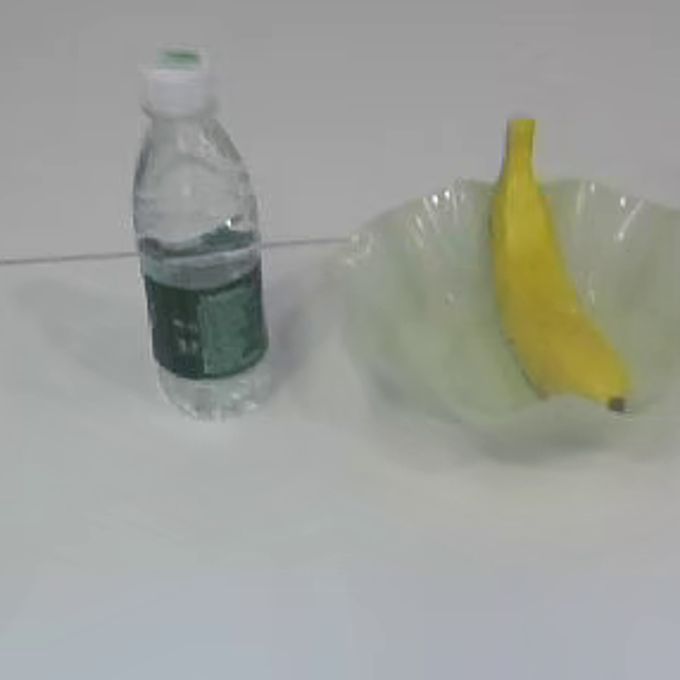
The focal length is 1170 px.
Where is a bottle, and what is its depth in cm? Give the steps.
Position in the image: (200, 248)
Endpoints: (174, 51), (220, 417)
Apparent size = sqrt((220 - 174)^2 + (417 - 51)^2) = 369 px
Actual size: about 17.6 cm
Distance from the camera = focal length * actual size / apparent size = 1170 * 17.6 / 369 = 55.8 cm
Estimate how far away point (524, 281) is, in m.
0.618
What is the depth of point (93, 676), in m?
0.476
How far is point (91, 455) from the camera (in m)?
0.577
